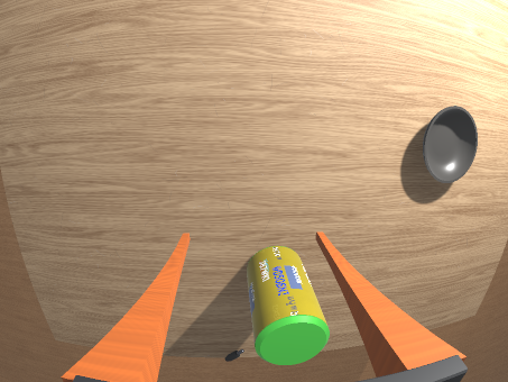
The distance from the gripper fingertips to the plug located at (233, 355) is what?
~32.4 cm

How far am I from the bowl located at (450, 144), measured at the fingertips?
~30.7 cm

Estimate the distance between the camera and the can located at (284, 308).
~22.8 cm

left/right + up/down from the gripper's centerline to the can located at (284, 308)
3.3 cm right, 10.0 cm down

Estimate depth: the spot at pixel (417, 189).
~31.3 cm

